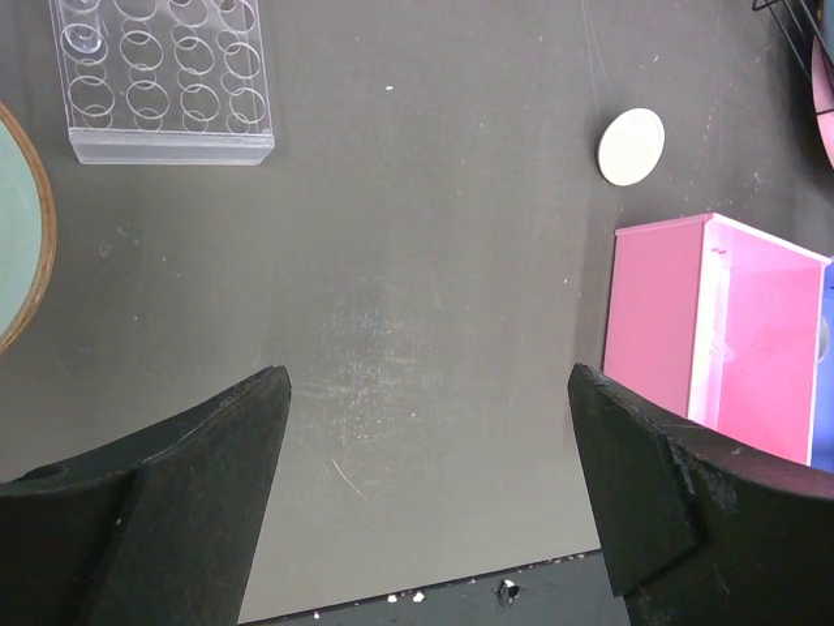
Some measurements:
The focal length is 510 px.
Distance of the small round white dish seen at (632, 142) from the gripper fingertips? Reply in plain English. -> I'd put it at 0.293m.
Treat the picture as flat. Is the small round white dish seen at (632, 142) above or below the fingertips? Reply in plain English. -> In the picture, the small round white dish seen at (632, 142) is above the fingertips.
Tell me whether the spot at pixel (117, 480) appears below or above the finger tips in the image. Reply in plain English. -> The spot at pixel (117, 480) appears below the finger tips in the image.
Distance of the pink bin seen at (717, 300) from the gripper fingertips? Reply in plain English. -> I'd put it at 0.376m.
